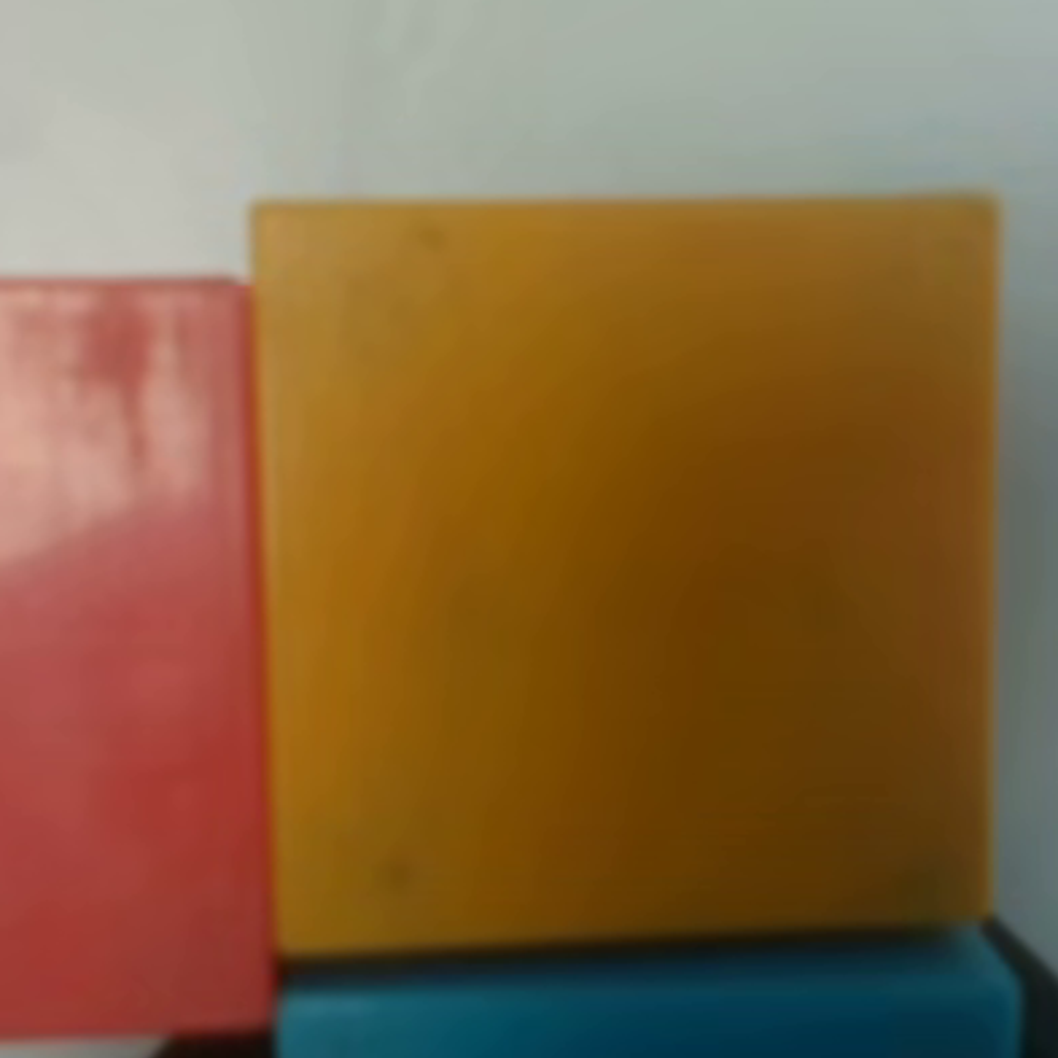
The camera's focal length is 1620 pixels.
* **the orange block located at (628,480) width estimate:** 43 mm.
* **depth at the orange block located at (628,480):** 94 mm.
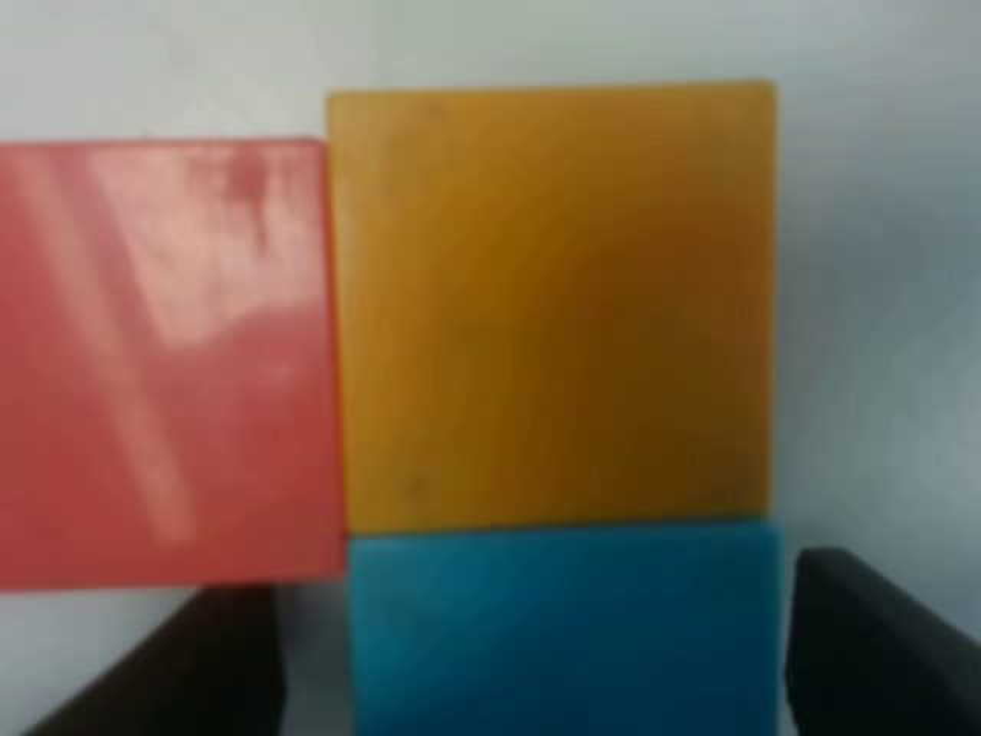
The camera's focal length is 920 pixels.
* **depth at the orange block located at (554,275):** 91 mm.
